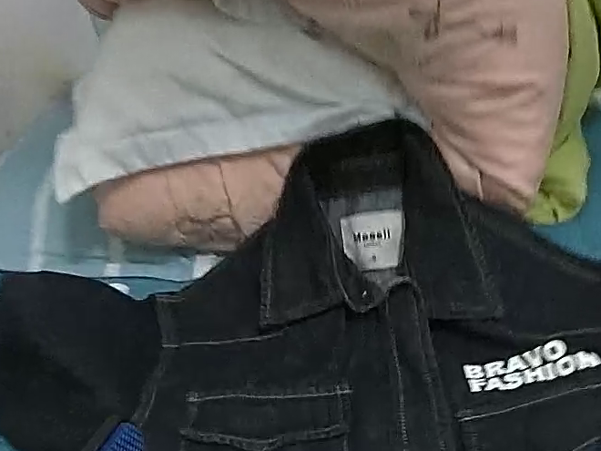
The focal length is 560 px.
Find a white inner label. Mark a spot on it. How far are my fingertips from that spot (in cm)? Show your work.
Where the fingertips would meet: at (370, 418), depth ≈ 12.9 cm
White inner label: at (371, 236), depth ≈ 45.5 cm
Ahead = object depth − fingertip depth = 45.5 − 12.9 = 32.6 cm
Right of the fingertips ≈ 0.4 cm
Down from the fingertips ≈ -5.9 cm
Total distance = √(ahead² + right² + down²) = √(32.6² + 0.4² + (-5.9)²) = 33.1 cm
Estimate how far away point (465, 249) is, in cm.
42.7
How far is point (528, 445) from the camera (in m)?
0.331
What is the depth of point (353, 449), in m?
0.343
